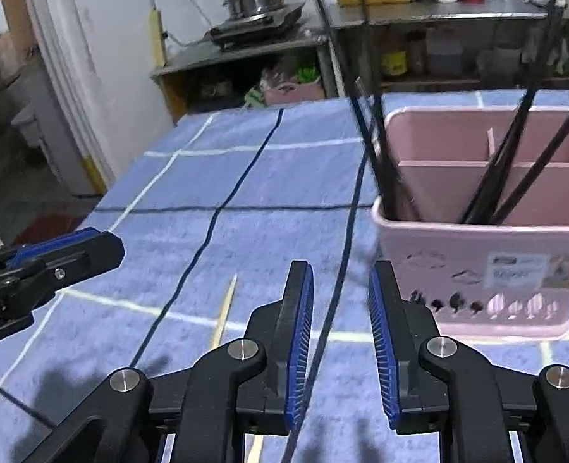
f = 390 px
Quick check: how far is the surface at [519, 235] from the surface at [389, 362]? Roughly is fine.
150 millimeters
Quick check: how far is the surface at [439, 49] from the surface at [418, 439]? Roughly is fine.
1520 millimeters
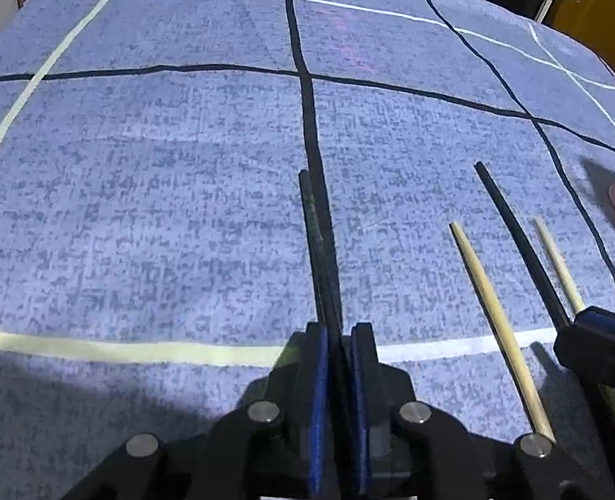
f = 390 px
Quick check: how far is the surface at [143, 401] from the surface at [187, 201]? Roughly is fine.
77 millimeters
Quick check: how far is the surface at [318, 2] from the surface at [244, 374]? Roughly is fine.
311 millimeters
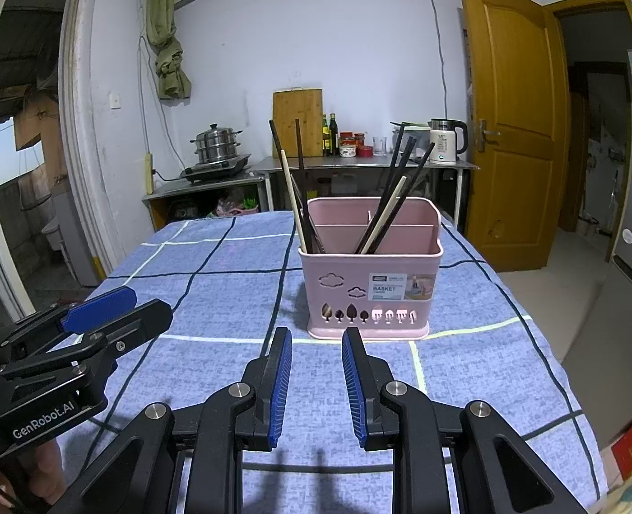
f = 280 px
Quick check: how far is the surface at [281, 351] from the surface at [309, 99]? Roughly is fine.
1706 millimeters
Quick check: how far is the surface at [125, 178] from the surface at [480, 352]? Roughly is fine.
1587 millimeters
